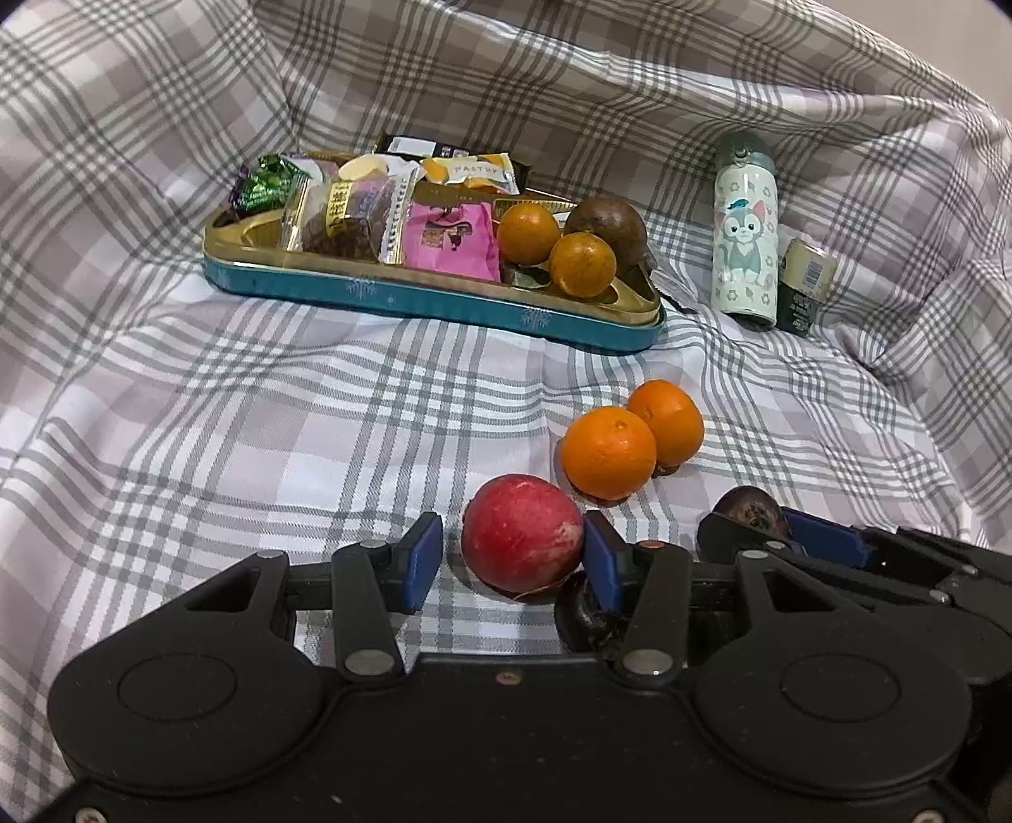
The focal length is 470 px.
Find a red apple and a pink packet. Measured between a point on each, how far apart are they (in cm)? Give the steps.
Red apple: at (522, 532), depth ≈ 13.6 cm
Pink packet: at (453, 241), depth ≈ 26.7 cm
Gap in the image plane ≈ 14.2 cm
Depth gap = 26.7 − 13.6 = 13.1 cm
Distance = √(gap in the image plane² + depth gap²) = √(14.2² + 13.1²) = 19.3 cm
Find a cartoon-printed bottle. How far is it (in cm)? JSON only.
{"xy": [745, 235], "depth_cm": 36.6}
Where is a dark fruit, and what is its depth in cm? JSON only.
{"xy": [586, 618], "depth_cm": 14.0}
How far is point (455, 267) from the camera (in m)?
0.261
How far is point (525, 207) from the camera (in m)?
0.259
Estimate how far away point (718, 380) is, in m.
0.303
